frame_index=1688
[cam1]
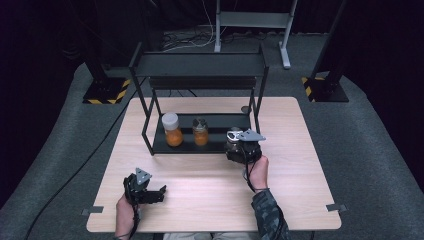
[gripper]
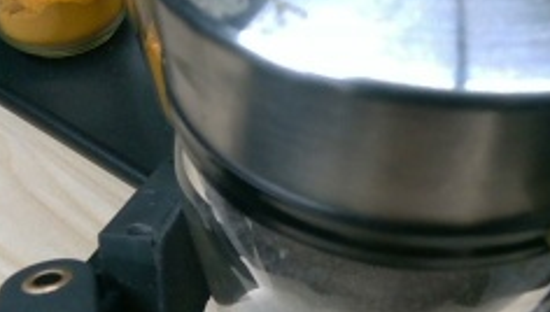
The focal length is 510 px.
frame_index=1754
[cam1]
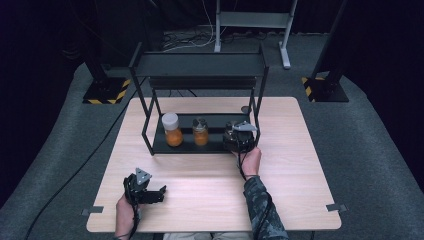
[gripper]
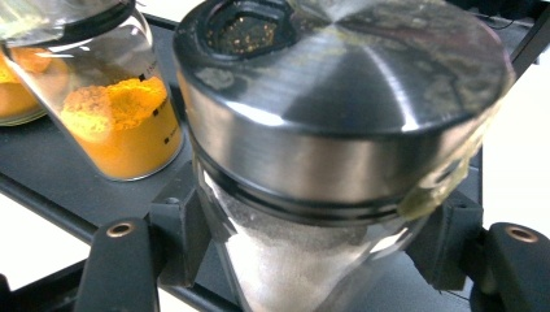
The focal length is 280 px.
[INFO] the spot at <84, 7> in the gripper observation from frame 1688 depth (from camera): 11 in.
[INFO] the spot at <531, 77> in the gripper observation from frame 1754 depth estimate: 11 in.
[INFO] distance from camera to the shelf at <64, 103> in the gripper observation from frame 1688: 11 in.
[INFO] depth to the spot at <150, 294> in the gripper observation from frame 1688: 3 in.
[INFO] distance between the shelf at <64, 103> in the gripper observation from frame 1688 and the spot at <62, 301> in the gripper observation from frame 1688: 9 in.
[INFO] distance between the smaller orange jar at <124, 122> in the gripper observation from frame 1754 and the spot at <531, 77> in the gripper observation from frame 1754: 14 in.
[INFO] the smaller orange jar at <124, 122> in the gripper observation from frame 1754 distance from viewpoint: 6 in.
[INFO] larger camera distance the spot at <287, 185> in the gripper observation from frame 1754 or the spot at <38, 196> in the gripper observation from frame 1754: The spot at <38, 196> in the gripper observation from frame 1754.
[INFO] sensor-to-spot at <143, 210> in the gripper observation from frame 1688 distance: 3 in.
